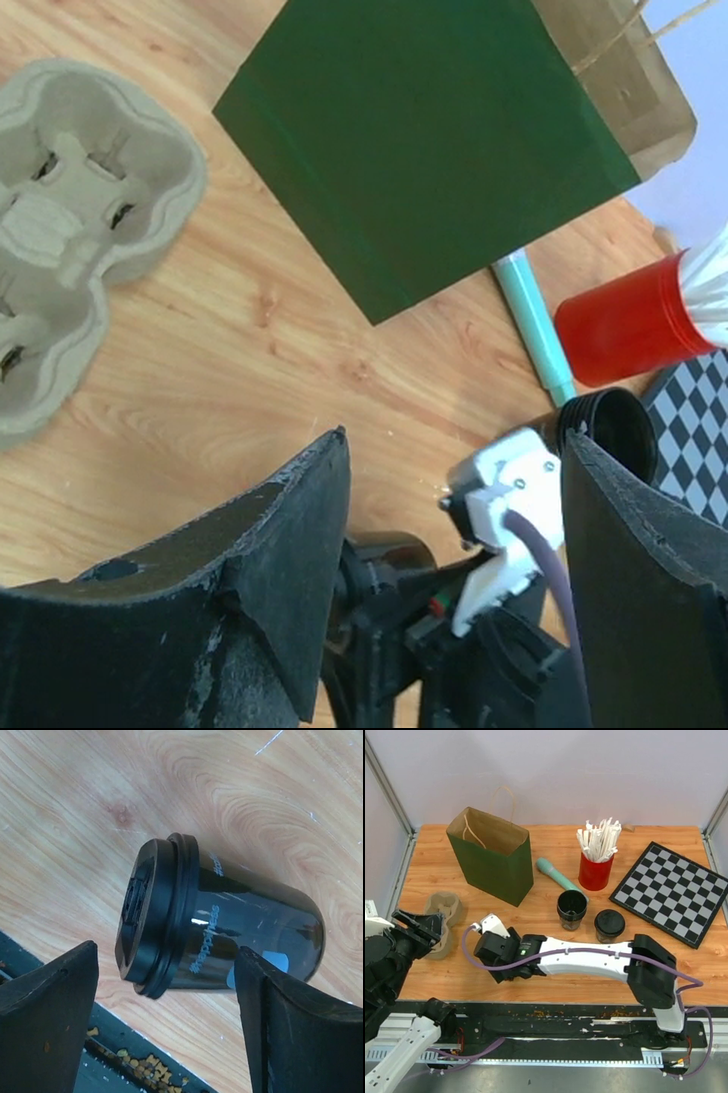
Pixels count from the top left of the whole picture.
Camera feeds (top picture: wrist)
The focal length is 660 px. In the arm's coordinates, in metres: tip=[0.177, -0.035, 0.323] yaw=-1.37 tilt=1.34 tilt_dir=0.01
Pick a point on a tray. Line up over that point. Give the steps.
Tray: pixel (34, 228)
Where the gripper would land: (100, 556)
Gap right in the image ≈ -0.079 m
Gap up in the image ≈ 0.145 m
Image right, in the arm's axes = (cos(yaw), sin(yaw)) = (cos(-1.37), sin(-1.37)) = (0.199, -0.980)
Image up, in the arm's axes = (-sin(yaw), cos(yaw)) = (0.980, 0.199)
Move = gap right × image right + gap up × image up = -0.079 × (0.199, -0.980) + 0.145 × (0.980, 0.199) = (0.126, 0.106) m
Goal = tip + move = (0.177, -0.035) + (0.126, 0.106) = (0.303, 0.071) m
Distance to move = √(0.126² + 0.106²) = 0.165 m
Lined up before the move (within 0.02 m)? 0.165 ≥ 0.02, so no
